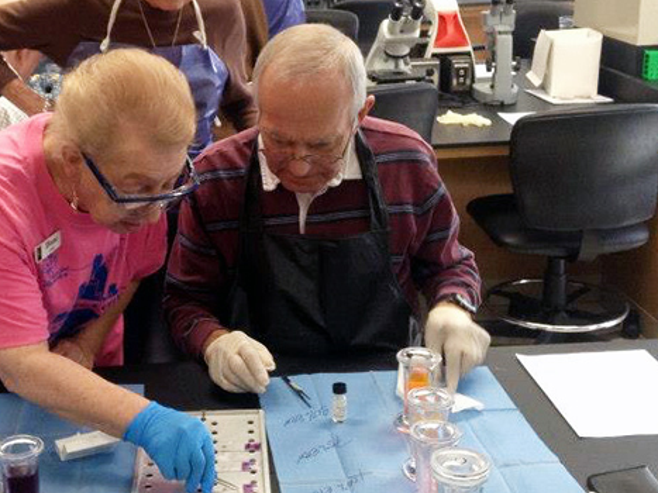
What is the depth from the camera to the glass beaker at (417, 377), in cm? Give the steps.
Edges: (405, 347), (404, 432)
Actual size across the view ≈ 12.6 cm
Size in the image = √((405 - 404)² + (432 - 347)²) = 85 px
Focal length ≈ 970 px
Depth = focal length · actual size / size in the image = 970 · 12.6 / 85 = 143.8 cm
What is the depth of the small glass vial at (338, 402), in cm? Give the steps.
Edges: (339, 381), (339, 423)
Actual size across the view ≈ 6.1 cm
Size in the image = 423 - 381 = 42 px
Depth = focal length · actual size / size in the image = 970 · 6.1 / 42 = 140.9 cm
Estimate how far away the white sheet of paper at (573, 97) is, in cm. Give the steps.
Edges: (526, 92), (611, 99)
Actual size across the view ≈ 30.0 cm
Size in the image = √((611 - 526)² + (99 - 92)²) = 85 px
Depth = focal length · actual size / size in the image = 970 · 30.0 / 85 = 342.4 cm
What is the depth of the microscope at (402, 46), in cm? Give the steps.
Edges: (398, 0), (398, 82)
Actual size across the view ≈ 28.9 cm
Size in the image = 82 - 0 = 82 px
Depth = focal length · actual size / size in the image = 970 · 28.9 / 82 = 341.9 cm
